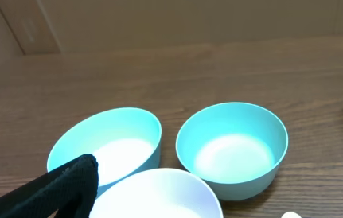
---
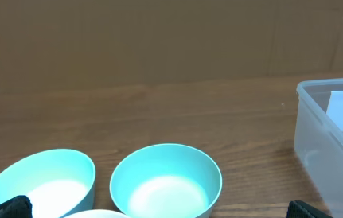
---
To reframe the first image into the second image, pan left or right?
right
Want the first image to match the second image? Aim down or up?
up
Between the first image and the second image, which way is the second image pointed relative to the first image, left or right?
right
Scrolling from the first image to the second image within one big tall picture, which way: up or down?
up
